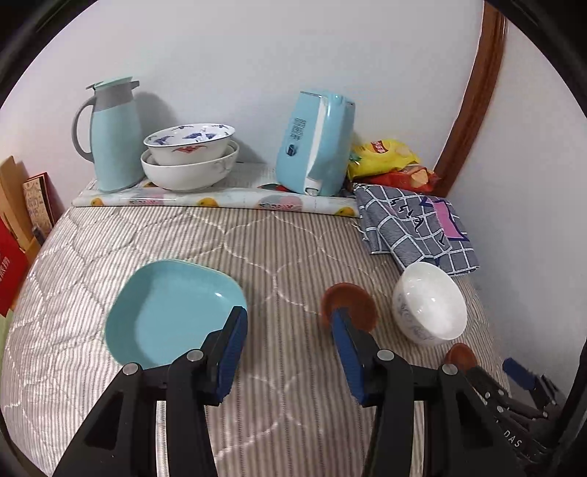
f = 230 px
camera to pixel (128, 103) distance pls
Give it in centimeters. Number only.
27.6
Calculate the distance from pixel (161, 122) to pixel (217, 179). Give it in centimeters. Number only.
24.3
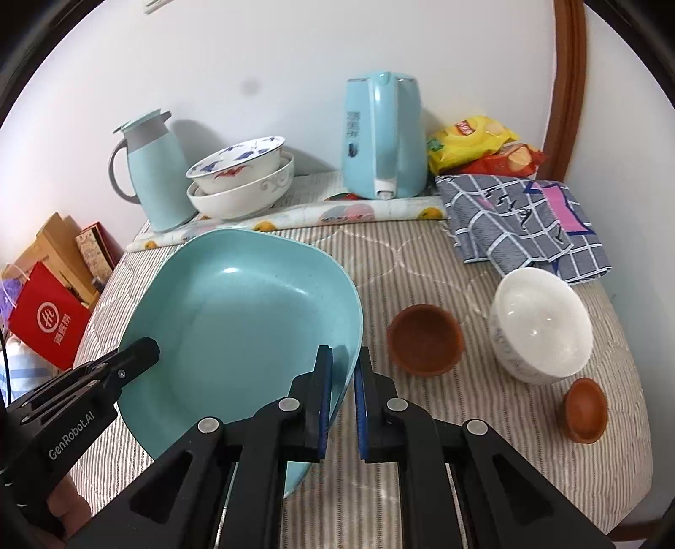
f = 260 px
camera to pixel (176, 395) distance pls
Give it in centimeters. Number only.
12.8
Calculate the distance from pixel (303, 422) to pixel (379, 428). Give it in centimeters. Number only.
2.4
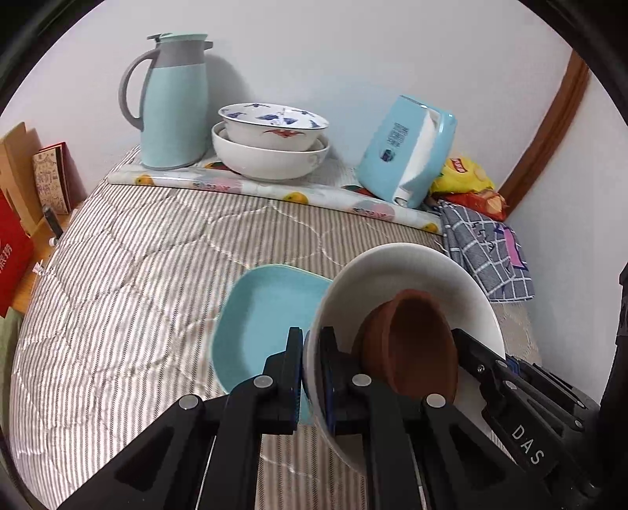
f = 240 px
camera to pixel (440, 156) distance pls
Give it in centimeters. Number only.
28.3
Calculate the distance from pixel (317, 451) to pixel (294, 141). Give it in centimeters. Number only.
36.8
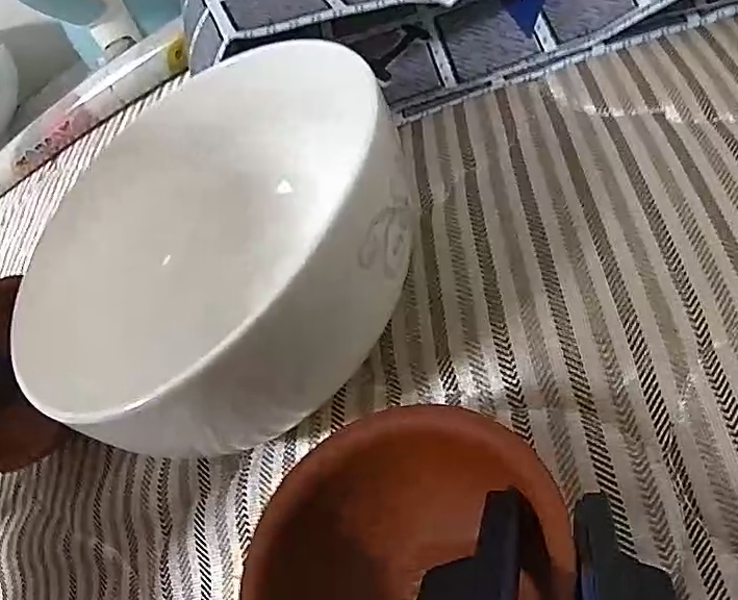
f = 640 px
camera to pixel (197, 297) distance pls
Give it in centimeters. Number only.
19.8
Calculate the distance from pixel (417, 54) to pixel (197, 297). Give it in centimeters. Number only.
12.2
